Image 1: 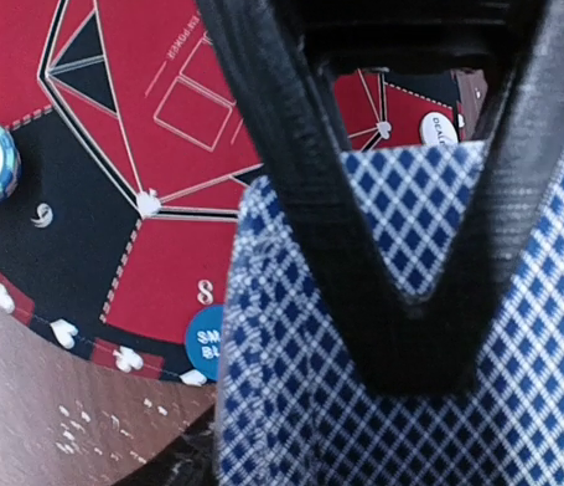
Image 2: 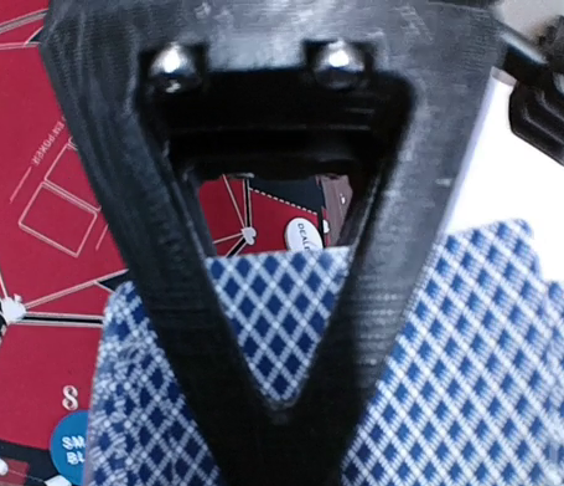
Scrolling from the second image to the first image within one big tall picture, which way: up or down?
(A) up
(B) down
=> B
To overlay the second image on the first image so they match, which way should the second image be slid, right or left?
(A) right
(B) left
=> A
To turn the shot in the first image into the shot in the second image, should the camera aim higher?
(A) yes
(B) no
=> A
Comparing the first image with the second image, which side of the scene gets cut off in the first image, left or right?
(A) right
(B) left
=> A
